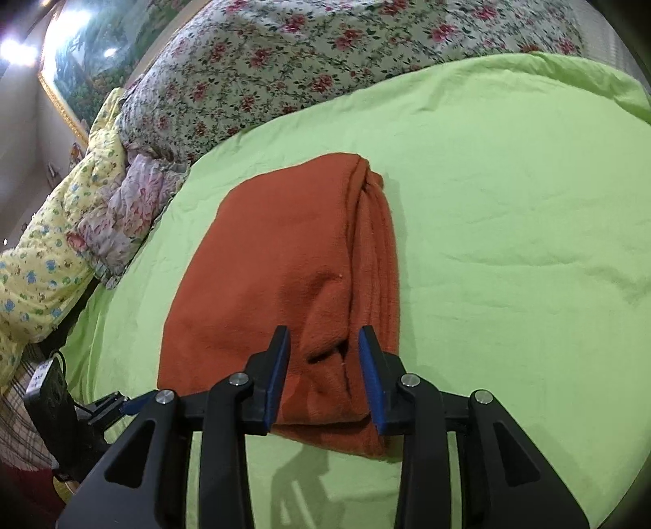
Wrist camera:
- additional distance the spot at pixel (143, 129) beyond the floral quilt @ (325, 61): 18.2 centimetres
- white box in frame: No
